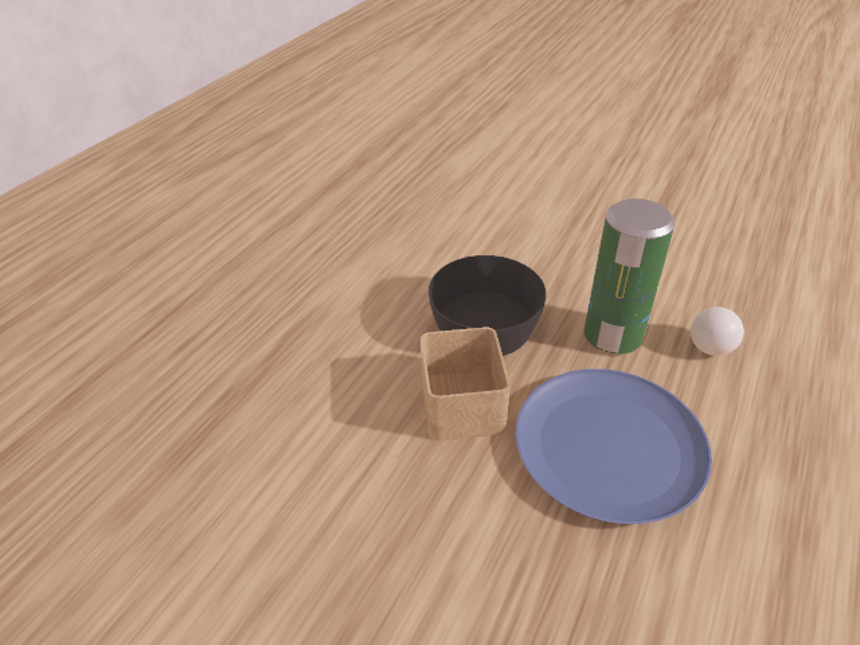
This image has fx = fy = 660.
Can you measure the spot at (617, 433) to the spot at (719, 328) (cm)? 13 centimetres
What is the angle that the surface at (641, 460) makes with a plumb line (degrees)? 90°
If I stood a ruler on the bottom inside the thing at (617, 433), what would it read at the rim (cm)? 1 centimetre
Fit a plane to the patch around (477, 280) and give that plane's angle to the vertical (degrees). 15°
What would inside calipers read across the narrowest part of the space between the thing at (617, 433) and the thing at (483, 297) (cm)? 5 centimetres
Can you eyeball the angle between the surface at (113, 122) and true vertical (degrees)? 0°
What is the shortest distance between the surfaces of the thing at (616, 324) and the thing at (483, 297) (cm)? 4 centimetres
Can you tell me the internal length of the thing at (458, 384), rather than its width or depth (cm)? 7 centimetres
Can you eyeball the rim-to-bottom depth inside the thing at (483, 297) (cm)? 4 centimetres
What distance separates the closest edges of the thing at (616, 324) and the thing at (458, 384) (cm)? 10 centimetres
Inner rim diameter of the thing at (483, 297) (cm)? 10 centimetres
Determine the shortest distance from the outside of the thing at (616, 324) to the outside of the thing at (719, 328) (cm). 4 centimetres
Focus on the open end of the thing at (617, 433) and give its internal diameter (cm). 14 centimetres
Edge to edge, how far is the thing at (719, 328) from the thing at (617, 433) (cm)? 6 centimetres
